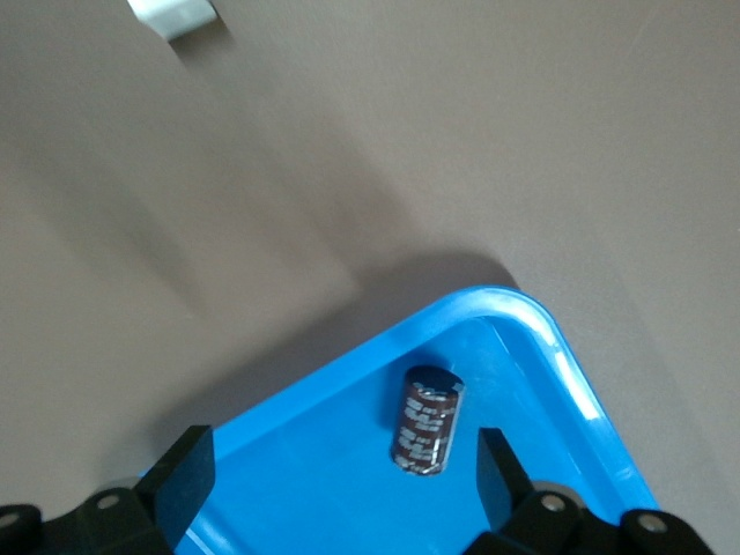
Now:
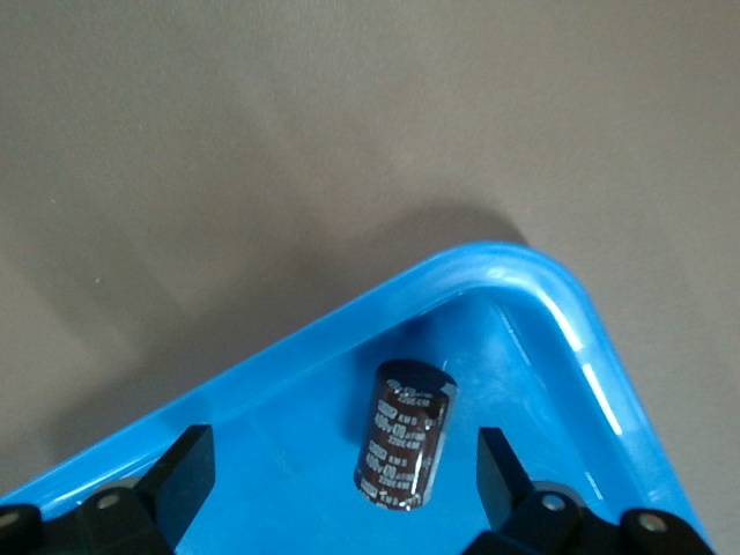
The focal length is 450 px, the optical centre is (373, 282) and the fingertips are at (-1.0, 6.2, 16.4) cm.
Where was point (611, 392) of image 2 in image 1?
[577, 389]
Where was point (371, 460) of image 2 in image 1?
[403, 441]
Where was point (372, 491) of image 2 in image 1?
[404, 463]
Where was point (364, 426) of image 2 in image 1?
[396, 415]
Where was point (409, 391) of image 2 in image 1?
[430, 390]
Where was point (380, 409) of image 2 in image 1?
[409, 404]
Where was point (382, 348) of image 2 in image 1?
[408, 358]
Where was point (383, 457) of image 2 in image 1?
[412, 438]
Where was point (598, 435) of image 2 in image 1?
[569, 420]
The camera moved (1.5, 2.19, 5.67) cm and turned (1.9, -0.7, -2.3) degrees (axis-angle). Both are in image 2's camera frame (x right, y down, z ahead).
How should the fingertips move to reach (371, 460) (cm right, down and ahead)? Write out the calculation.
In image 1: (403, 441)
Lens distortion: small
Without the rotation = (403, 441) rotated by (-1.9, 0.7, 2.3) degrees = (402, 459)
Disparity in x = 402 - 371 = 31 px
Pixels from centre = 402 - 373 = 29 px
Depth = (focal length × move right - pixels from centre × move ahead) / disparity = (450 × 1.5 - 29 × 5.67) / 31 = (675 - 164.43) / 31 = 510.57 / 31 = 16.5 cm
Right of the camera = (x - centre x) × depth / focal length = (371 - 373) × 16.5 / 450 = -0.1 cm
Down from the camera = (y - centre y) × depth / focal length = (460 - 282) × 16.5 / 450 = 6.5 cm
From the fingertips = (right, down, depth) - fingertips = (-0.1, 6.5, 16.5) - (-1.0, 6.2, 16.4) = (0.9, 0.3, 0.1) cm
If I closed now, would that point be between the fingertips? yes
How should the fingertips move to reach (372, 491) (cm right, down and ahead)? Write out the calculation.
In image 1: (404, 463)
Lens distortion: small
Without the rotation = (404, 463) rotated by (-1.9, 0.7, 2.3) degrees = (402, 482)
Disparity in x = 402 - 372 = 30 px
Pixels from centre = 402 - 373 = 29 px
Depth = (focal length × move right - pixels from centre × move ahead) / disparity = (450 × 1.5 - 29 × 5.67) / 30 = (675 - 164.43) / 30 = 510.57 / 30 = 17.0 cm
Right of the camera = (x - centre x) × depth / focal length = (372 - 373) × 17.0 / 450 = 0.0 cm
Down from the camera = (y - centre y) × depth / focal length = (491 - 282) × 17.0 / 450 = 7.9 cm
From the fingertips = (right, down, depth) - fingertips = (0.0, 7.9, 17.0) - (-1.0, 6.2, 16.4) = (1.0, 1.7, 0.6) cm
If I closed now, would that point be between the fingertips? no
